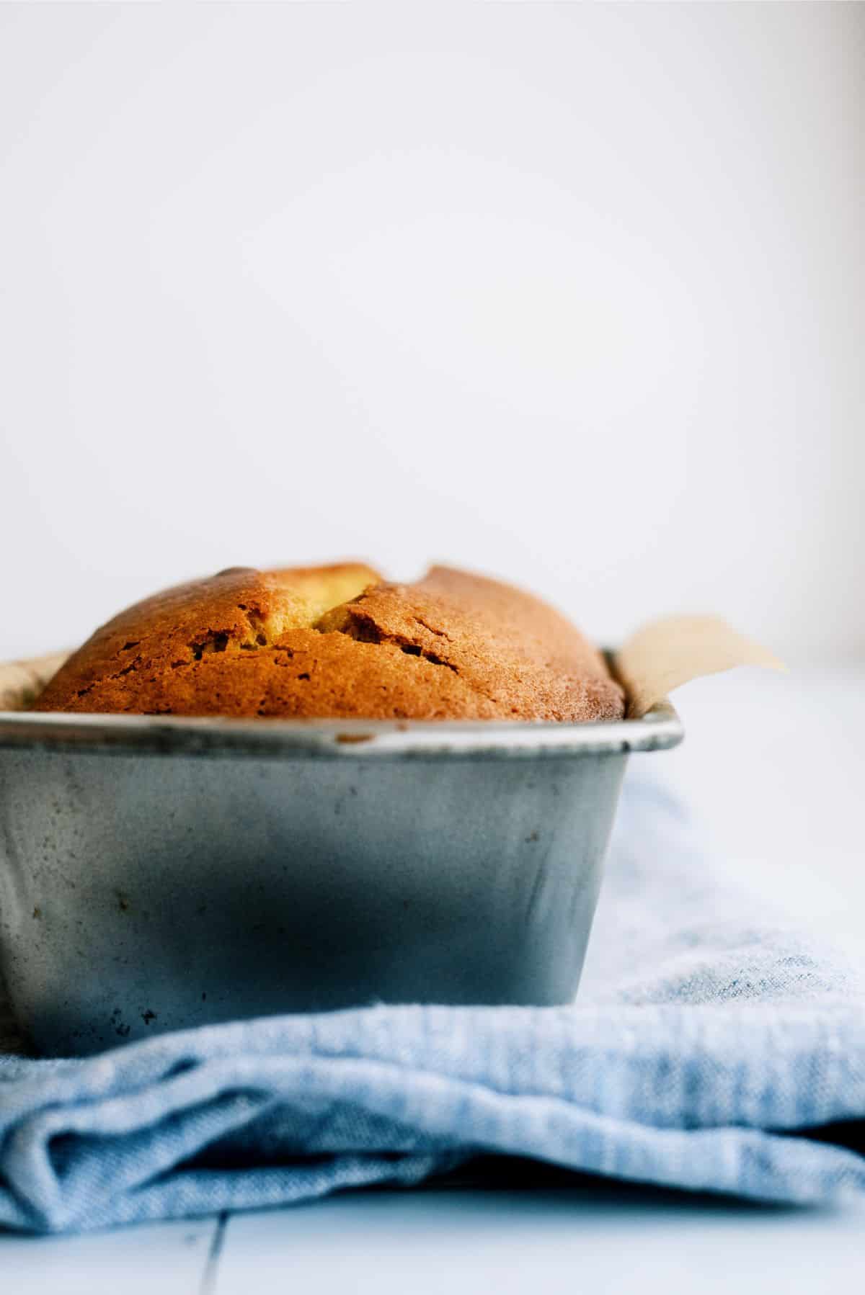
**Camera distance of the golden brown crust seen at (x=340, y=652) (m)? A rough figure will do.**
0.34

